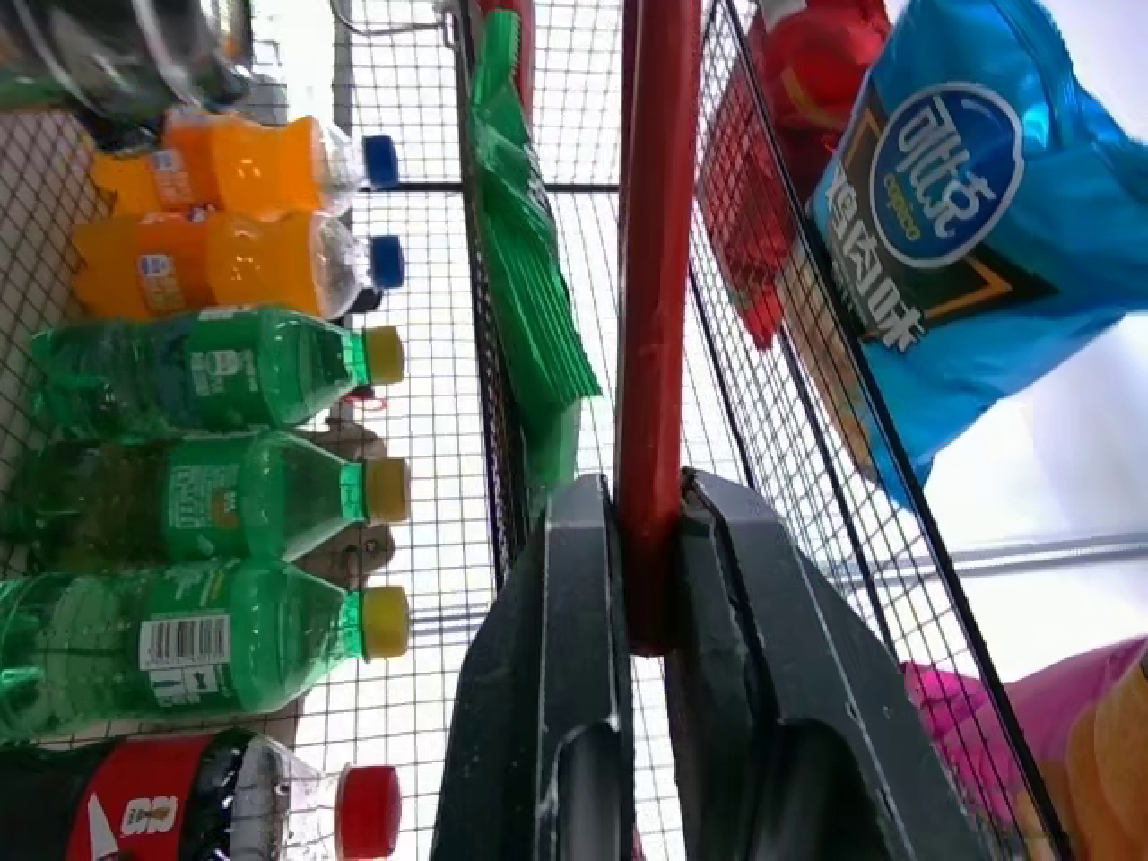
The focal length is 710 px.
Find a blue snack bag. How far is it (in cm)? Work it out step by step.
Pixel: (942, 235)
Edges: (863, 85), (1066, 359)
Apparent span = sqrt((1066 - 863)^2 + (359 - 85)^2) = 341 px
Actual span: about 11.9 cm
Distance from the camera = focal length * actual span / apparent span = 710 * 11.9 / 341 = 24.8 cm
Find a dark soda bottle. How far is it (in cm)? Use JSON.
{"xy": [217, 808], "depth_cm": 22.6}
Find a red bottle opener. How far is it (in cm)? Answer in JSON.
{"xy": [655, 269], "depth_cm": 7.6}
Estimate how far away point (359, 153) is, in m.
0.421
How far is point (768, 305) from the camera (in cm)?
42.1
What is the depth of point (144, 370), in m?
0.326
